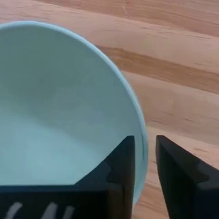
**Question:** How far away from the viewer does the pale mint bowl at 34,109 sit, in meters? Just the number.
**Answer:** 0.181

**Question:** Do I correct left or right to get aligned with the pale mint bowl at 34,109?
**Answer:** left

